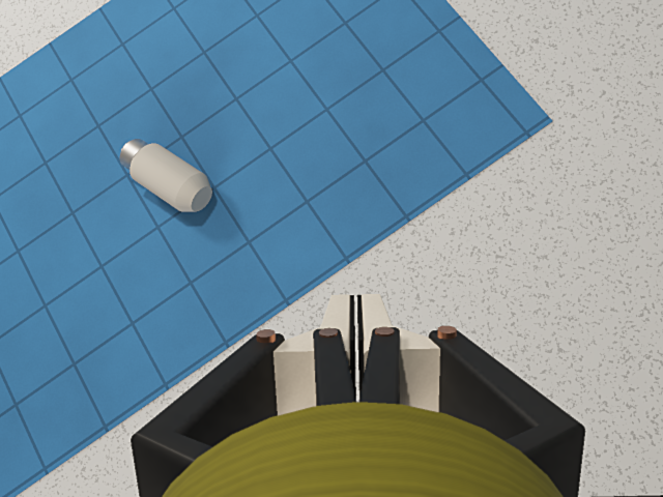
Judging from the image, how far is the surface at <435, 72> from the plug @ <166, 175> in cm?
15.8 centimetres
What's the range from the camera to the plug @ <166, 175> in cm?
27.6 centimetres
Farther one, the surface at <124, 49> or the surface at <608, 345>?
the surface at <124, 49>
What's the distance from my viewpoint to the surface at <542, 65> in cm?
27.6 centimetres
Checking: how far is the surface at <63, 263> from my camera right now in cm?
30.4 centimetres
